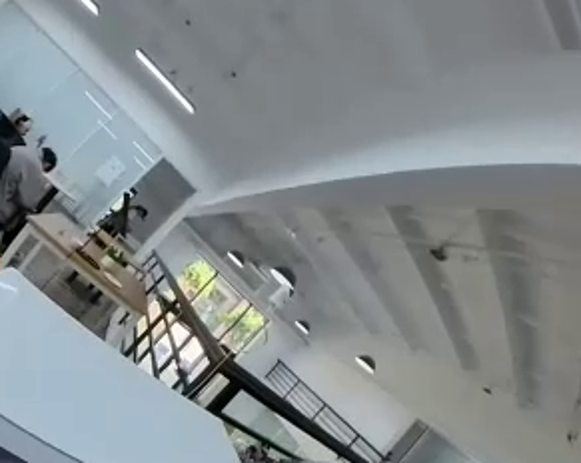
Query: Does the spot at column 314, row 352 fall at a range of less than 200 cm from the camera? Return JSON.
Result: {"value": false}
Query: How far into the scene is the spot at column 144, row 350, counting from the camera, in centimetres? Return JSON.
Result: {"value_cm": 191.0}
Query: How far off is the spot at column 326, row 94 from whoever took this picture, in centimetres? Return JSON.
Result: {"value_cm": 330.1}
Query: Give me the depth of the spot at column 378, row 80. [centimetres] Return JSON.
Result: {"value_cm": 272.9}
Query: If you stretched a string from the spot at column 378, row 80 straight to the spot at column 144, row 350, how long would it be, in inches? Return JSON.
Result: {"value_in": 118.1}
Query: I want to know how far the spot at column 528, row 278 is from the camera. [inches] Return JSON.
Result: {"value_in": 104.4}
